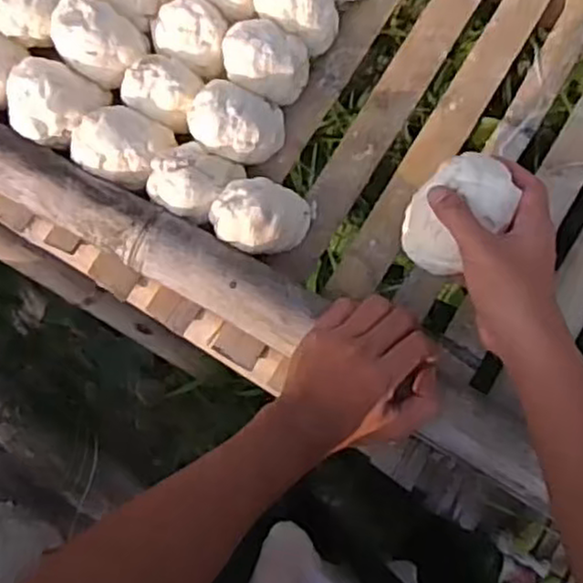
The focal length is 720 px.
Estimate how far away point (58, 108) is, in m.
0.638
